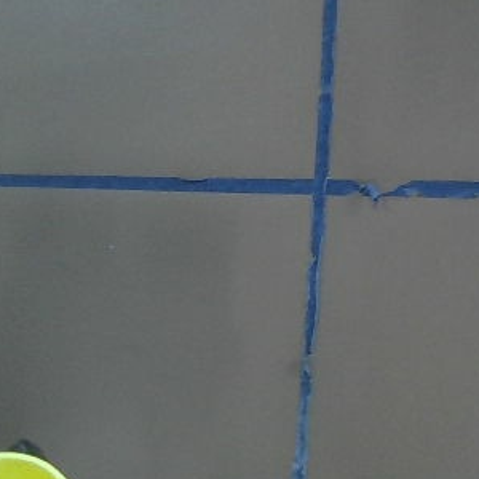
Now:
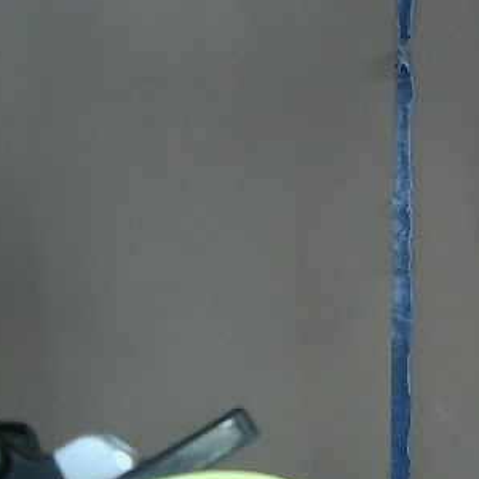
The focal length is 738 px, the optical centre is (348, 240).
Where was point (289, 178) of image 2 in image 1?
[224, 436]
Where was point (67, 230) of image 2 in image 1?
[58, 451]
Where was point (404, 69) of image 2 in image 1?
[306, 373]
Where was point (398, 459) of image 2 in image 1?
out of view
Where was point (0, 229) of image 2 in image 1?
[7, 442]
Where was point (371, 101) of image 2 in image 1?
[283, 391]
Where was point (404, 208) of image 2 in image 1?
[300, 471]
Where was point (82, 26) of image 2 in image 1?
[91, 303]
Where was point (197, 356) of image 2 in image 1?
out of view
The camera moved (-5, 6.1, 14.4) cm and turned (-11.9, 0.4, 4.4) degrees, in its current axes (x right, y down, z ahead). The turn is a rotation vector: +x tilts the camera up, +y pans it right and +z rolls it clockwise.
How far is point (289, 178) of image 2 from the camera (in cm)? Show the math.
In image 1: (224, 436)
Lens distortion: small
Without the rotation = (224, 436) rotated by (11.9, -0.4, -4.4) degrees = (232, 287)
Disparity in y = 287 − 178 = 109 px
Pixels from centre = 287 − 240 = 47 px
Depth = (focal length × move down − pixels from centre × move ahead) / disparity = (738 × 6.1 − 47 × 14.4) / 109 = (4501.8 − 676.8) / 109 = 3825 / 109 = 35.1 cm
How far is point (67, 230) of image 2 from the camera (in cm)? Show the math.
In image 1: (58, 451)
Lens distortion: small
Without the rotation = (58, 451) rotated by (11.9, -0.4, -4.4) degrees = (74, 314)
Disparity in y = 314 − 230 = 84 px
Pixels from centre = 314 − 240 = 74 px
Depth = (focal length × move down − pixels from centre × move ahead) / disparity = (738 × 6.1 − 74 × 14.4) / 84 = (4501.8 − 1065.6) / 84 = 3436.2 / 84 = 40.9 cm
